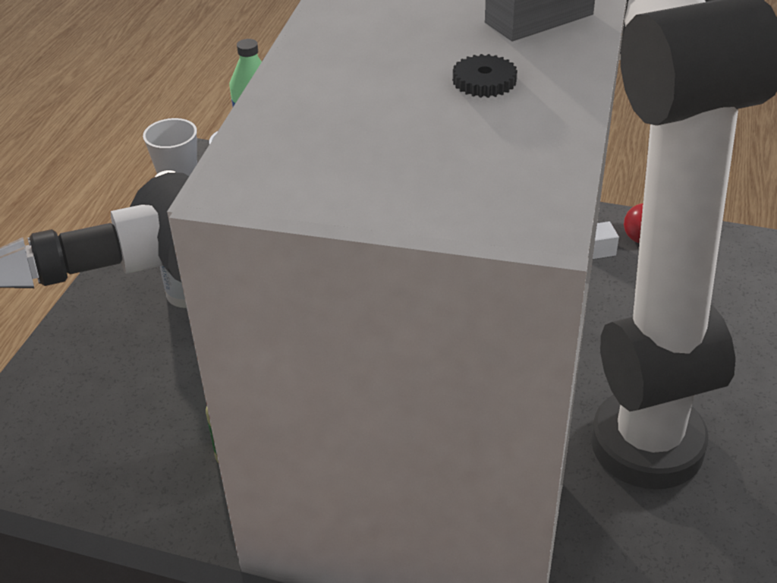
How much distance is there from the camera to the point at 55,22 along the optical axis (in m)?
3.450

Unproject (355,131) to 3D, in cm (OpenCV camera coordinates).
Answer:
(-2.0, -9.6, 64.4)

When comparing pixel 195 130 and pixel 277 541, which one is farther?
pixel 195 130

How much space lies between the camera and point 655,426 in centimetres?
115.1

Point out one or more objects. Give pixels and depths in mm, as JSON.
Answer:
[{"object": "cup", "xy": [171, 137], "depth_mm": 1625}, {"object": "cube", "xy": [605, 241], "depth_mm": 1462}]

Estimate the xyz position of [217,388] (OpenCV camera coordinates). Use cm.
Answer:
(-10.8, 6.1, 67.1)

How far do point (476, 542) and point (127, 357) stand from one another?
75.8 cm

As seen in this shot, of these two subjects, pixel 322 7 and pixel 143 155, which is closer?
pixel 322 7

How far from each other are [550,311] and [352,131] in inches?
6.73

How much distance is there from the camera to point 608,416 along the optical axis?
4.000ft

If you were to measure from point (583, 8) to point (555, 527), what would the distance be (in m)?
0.600

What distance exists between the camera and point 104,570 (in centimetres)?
82.0

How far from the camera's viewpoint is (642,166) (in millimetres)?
2771

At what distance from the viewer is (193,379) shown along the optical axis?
1327mm

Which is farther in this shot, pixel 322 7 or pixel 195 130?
pixel 195 130

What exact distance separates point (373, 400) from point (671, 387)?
53.5 centimetres

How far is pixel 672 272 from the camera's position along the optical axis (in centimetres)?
102.7

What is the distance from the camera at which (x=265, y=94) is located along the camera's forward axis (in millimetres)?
678
